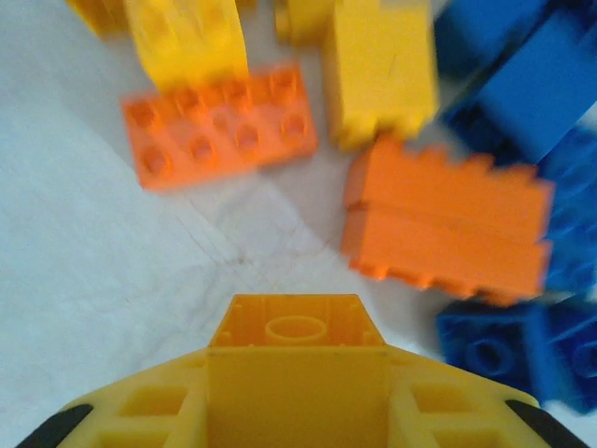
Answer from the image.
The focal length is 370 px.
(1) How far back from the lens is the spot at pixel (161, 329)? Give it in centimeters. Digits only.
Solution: 14.3
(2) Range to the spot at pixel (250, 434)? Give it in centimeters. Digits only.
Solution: 6.6
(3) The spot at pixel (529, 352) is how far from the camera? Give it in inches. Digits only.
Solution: 4.8
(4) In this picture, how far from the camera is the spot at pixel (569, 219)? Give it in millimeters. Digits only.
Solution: 134
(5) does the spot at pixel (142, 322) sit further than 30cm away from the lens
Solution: No
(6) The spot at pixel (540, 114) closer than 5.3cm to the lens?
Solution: No
